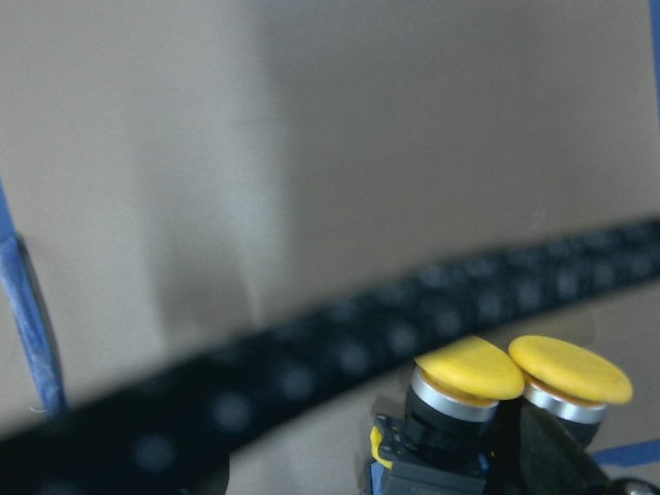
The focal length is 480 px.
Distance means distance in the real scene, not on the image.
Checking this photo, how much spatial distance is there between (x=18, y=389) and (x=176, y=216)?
0.09 m

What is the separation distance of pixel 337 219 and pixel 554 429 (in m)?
0.10

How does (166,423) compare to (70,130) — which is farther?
(70,130)

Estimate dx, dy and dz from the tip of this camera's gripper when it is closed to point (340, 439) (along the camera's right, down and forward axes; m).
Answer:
(-0.009, 0.018, 0.029)

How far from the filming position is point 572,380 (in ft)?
0.50

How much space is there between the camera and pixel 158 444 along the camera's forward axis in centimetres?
13.6

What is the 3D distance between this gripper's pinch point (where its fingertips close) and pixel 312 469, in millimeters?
47

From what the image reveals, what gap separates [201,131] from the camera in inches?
6.65

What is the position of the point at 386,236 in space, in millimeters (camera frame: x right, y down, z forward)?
(20, -5, 176)

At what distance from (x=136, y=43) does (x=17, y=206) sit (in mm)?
73

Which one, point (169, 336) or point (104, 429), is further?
point (169, 336)

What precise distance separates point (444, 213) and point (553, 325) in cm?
6.1

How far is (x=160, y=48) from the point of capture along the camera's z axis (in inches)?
6.47

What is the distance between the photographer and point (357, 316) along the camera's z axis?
178mm

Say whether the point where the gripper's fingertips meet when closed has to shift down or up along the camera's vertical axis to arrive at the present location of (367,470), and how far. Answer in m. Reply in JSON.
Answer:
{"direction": "down", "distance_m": 0.028}

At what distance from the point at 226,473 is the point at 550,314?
129 mm

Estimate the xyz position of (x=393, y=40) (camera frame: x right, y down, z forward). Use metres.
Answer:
(0.021, -0.072, 0.165)

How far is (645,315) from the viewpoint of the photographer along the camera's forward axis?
18.2 centimetres

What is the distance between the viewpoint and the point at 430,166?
17.2cm

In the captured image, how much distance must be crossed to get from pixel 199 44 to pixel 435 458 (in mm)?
162

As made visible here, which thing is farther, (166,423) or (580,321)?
(580,321)

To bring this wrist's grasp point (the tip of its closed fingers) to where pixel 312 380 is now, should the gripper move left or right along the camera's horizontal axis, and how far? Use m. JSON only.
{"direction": "left", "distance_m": 0.020}

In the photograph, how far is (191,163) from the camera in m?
0.17

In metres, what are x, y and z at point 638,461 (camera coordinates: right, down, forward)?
(0.123, 0.085, 0.191)

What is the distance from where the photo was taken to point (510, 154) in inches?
6.74
